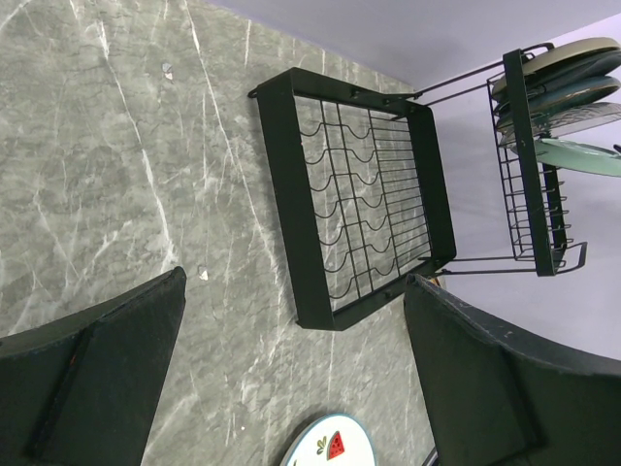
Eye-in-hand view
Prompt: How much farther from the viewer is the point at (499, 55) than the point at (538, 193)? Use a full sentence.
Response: The offset in depth of the point at (499, 55) relative to the point at (538, 193) is 30 cm.

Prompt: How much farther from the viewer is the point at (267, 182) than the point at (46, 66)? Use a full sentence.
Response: The offset in depth of the point at (267, 182) relative to the point at (46, 66) is 16 cm.

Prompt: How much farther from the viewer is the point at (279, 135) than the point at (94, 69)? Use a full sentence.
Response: The offset in depth of the point at (279, 135) relative to the point at (94, 69) is 9 cm.

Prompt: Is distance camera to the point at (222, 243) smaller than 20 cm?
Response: no

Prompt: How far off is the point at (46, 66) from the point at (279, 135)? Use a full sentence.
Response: The point at (279, 135) and the point at (46, 66) sit about 21 cm from each other.

